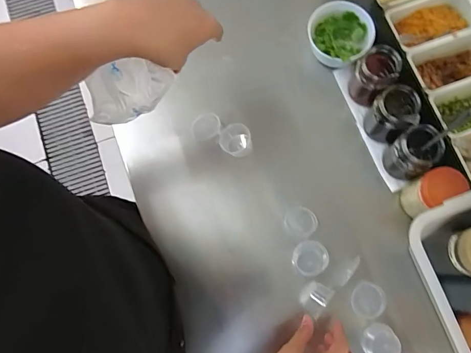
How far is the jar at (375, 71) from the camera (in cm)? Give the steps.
Endpoints: (349, 96), (398, 52)
Physical span ≈ 10.7 cm
Apparent span = √((398 - 349)² + (96 - 52)²) = 66 px
Focal length ≈ 360 px
Depth = focal length × physical span / apparent span = 360 × 10.7 / 66 = 58.4 cm
